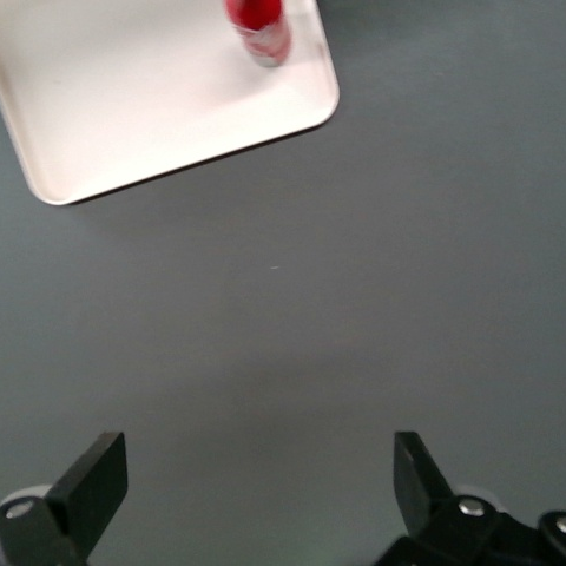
how far is the hand from the bottle at the finger tips
Report lengths in centimetres. Just the number.

37.2

